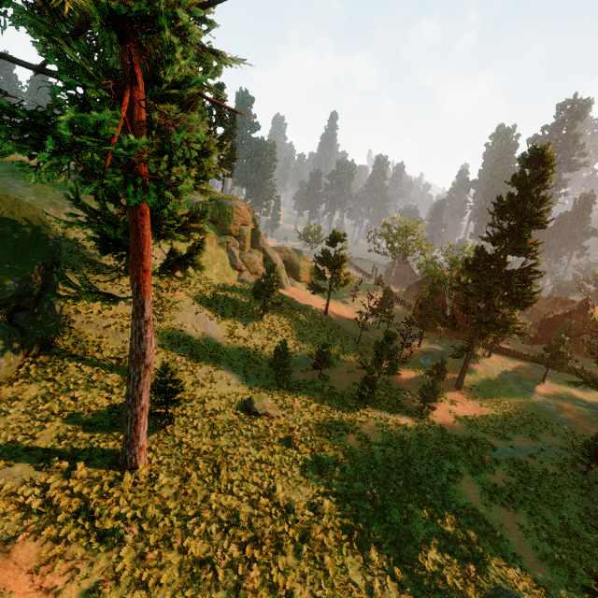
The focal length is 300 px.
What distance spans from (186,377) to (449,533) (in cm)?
1637

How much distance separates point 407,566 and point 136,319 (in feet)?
44.6

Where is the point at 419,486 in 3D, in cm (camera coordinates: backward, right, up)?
(-1697, 681, -1063)

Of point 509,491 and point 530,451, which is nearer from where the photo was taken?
point 509,491

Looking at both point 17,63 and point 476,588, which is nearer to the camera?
point 17,63

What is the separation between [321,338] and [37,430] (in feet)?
85.3

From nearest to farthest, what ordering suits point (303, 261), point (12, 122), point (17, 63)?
1. point (12, 122)
2. point (17, 63)
3. point (303, 261)

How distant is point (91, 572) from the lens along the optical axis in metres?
7.68

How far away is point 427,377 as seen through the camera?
34688 millimetres

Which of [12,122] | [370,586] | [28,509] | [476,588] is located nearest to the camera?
[12,122]

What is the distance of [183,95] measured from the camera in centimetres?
1195

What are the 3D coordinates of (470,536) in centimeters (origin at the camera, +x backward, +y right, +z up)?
(-1469, 842, -1168)

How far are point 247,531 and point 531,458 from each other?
24.2 metres

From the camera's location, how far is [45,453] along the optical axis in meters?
11.1

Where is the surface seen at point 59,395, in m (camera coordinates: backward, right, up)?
(-13.72, -11.00, -4.44)

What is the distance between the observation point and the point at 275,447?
51.8 ft

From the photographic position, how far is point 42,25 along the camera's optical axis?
568 cm

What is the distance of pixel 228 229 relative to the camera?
1636 inches

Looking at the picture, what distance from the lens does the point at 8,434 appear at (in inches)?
441

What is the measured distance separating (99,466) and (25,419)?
3842 millimetres

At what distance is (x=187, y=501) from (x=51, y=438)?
6.08 meters

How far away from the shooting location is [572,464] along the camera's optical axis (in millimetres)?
22844

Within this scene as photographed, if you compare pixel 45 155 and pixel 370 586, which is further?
pixel 370 586
